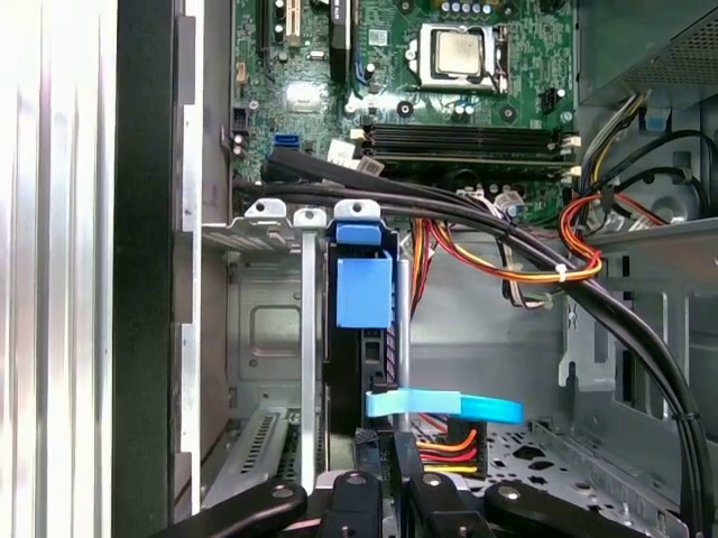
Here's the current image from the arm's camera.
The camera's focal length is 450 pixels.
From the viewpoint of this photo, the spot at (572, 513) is 9 cm away.
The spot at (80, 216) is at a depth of 31 cm.
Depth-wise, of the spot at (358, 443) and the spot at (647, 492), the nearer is the spot at (358, 443).
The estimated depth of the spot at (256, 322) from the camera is 32 cm.
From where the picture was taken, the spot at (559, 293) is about 29 cm away.
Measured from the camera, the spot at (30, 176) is 31 cm away.
